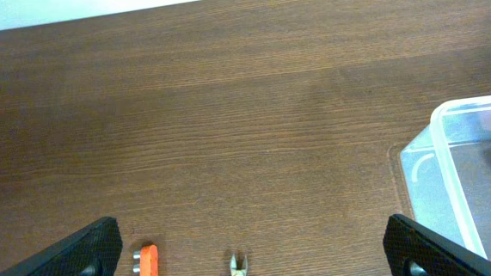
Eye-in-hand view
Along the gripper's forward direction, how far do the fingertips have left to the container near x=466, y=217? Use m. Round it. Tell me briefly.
About 0.07 meters, forward only.
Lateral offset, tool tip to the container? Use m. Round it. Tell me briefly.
Probably 0.15 meters to the right.
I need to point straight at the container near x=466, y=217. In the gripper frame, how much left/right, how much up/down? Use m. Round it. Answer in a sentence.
Shift 0.15 meters to the right and 0.06 meters down.
